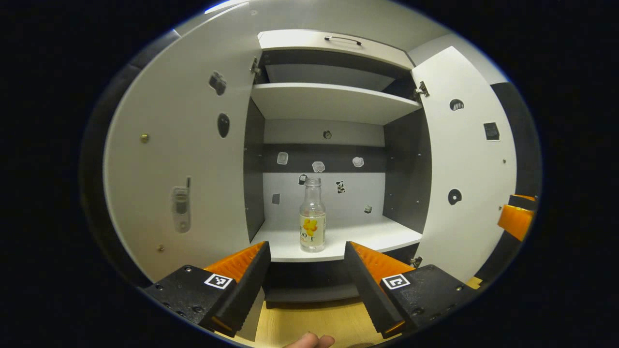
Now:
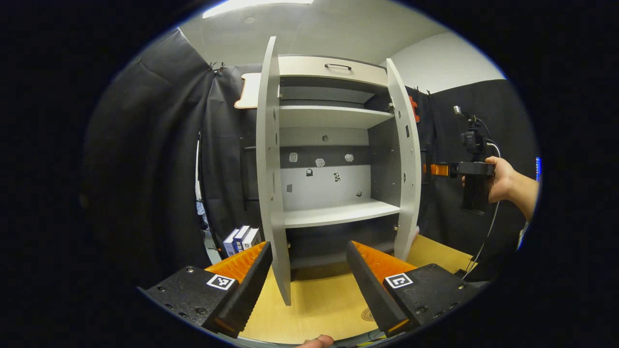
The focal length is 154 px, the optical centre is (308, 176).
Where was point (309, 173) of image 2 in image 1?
[303, 180]
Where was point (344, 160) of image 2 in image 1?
[351, 165]
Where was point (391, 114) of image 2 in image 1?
[418, 103]
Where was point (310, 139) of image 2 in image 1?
[307, 136]
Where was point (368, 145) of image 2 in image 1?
[384, 146]
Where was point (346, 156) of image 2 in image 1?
[354, 160]
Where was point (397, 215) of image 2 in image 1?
[417, 245]
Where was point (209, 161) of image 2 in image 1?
hidden
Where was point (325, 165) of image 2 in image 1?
[325, 170]
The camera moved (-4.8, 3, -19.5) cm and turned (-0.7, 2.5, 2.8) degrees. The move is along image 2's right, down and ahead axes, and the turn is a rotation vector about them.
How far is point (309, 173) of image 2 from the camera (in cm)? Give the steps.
Same point in image 1: (303, 180)
Lens distortion: small
Without the rotation = (303, 180) rotated by (0.7, -2.5, -2.8) degrees = (296, 179)
Parallax in x = 296 - 309 = -13 px
Pixels from centre = 296 - 308 = -12 px
Depth = (focal length * move right - pixels from centre * move ahead) / parallax = (154 * (-4.8) - (-12) * (-19.5)) / (-13) = (-739.2 - 234) / (-13) = -973.2 / (-13) = 74.9 cm
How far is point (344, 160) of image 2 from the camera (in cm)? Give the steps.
Same point in image 1: (351, 165)
Lens distortion: small
Without the rotation = (351, 165) rotated by (0.7, -2.5, -2.8) degrees = (343, 161)
Parallax in x = 343 - 344 = -1 px, too small to triangulate
Estimated depth ~ 77.3 cm
